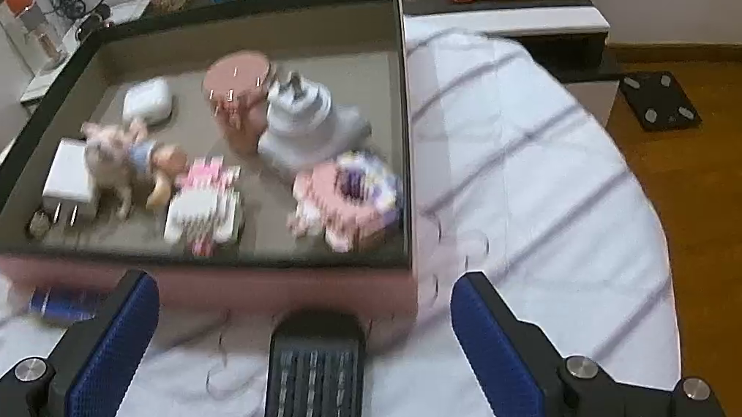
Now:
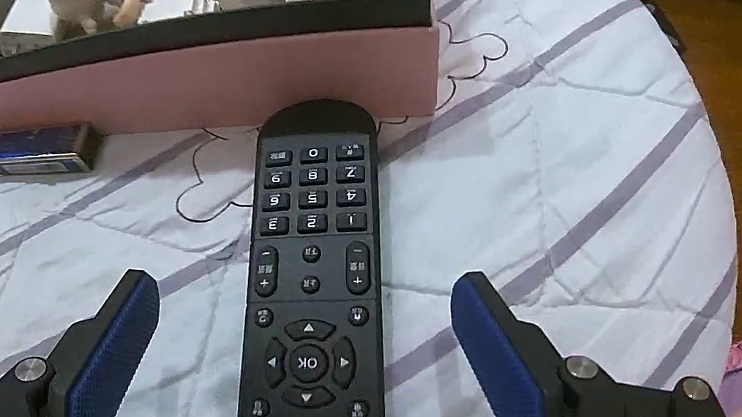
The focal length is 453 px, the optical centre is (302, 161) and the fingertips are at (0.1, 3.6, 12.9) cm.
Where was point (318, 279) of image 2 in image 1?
out of view
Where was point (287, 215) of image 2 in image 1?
[292, 406]
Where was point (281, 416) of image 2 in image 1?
out of view
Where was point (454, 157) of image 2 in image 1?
[428, 358]
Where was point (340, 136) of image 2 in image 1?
[335, 341]
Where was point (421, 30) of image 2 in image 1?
[403, 276]
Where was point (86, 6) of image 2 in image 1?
[121, 177]
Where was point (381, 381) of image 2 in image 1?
out of view
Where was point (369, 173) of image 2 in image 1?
[356, 378]
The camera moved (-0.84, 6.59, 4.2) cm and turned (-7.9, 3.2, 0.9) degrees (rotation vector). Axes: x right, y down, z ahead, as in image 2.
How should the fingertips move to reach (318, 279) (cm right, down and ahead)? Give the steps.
Match in image 1: out of view, so can't triangulate
Depth by eye ≈ 13.8 cm
Right of the camera = (x - centre x) × depth / focal length = (318 - 302) × 13.8 / 453 = 0.5 cm
Down from the camera = (y - centre y) × depth / focal length = (279 - 161) × 13.8 / 453 = 3.6 cm
Offset = (right, down, depth) - fingertips = (0.5, 3.6, 13.8) - (0.1, 3.6, 12.9) = (0.4, 0.0, 0.9) cm
Would closing now pinch that exact spot? maybe
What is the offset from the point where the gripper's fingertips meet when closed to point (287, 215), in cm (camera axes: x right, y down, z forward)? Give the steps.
Match in image 1: (292, 406)
Lens distortion: too large to triangulate
Depth by eye ≈ 15.3 cm
Right of the camera = (x - centre x) × depth / focal length = (287 - 302) × 15.3 / 453 = -0.5 cm
Down from the camera = (y - centre y) × depth / focal length = (215 - 161) × 15.3 / 453 = 1.8 cm
Offset = (right, down, depth) - fingertips = (-0.5, 1.8, 15.3) - (0.1, 3.6, 12.9) = (-0.6, -1.8, 2.4) cm
Would closing now pinch that exact spot? no
